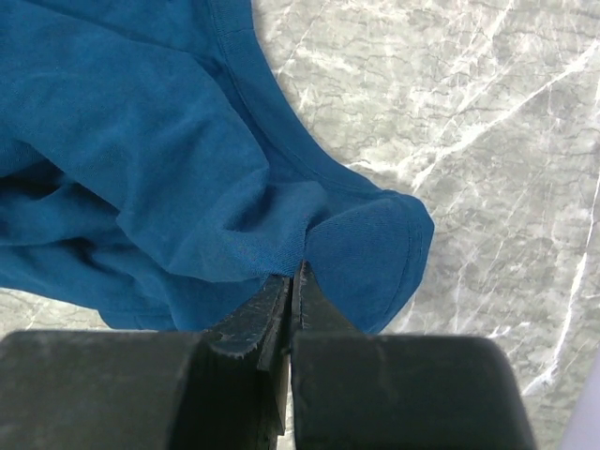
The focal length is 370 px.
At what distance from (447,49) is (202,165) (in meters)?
0.180

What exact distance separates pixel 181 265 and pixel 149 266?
42 millimetres

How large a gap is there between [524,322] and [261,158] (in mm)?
228

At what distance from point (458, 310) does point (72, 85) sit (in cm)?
28.7

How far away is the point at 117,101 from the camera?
7.98 inches

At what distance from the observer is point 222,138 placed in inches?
8.08

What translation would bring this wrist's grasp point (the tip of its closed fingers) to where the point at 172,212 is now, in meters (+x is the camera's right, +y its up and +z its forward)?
(-0.068, 0.024, 0.049)

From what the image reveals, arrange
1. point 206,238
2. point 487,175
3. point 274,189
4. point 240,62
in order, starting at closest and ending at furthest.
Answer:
point 206,238 < point 274,189 < point 240,62 < point 487,175

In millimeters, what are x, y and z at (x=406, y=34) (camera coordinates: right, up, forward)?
(66, 126, 243)

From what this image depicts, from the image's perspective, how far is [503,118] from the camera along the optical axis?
254 millimetres

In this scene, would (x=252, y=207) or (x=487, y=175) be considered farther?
(x=487, y=175)

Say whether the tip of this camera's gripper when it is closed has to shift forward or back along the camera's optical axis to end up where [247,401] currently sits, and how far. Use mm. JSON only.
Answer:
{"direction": "back", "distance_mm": 93}

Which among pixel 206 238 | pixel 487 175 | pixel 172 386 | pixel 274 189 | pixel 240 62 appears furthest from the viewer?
pixel 487 175

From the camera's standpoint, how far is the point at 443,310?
26.6cm

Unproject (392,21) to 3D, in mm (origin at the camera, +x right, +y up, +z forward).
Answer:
(56, 133, 241)

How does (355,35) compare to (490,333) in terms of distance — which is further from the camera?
(490,333)

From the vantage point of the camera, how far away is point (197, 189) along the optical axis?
19.9 cm

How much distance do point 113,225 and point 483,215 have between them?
24.6 centimetres

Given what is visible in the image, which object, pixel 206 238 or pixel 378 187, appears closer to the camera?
pixel 206 238

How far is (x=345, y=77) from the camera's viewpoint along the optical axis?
0.242 metres

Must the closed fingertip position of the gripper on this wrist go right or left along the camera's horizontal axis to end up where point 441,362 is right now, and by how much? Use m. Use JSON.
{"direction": "right", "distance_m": 0.017}

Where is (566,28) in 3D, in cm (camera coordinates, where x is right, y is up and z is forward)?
(17.9, 13.4, 25.1)

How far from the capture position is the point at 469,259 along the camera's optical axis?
26.4 centimetres

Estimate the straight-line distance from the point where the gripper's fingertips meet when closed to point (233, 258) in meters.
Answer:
0.030

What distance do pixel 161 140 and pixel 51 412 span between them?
0.189 meters

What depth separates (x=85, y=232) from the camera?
223mm

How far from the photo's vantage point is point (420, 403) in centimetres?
3.0
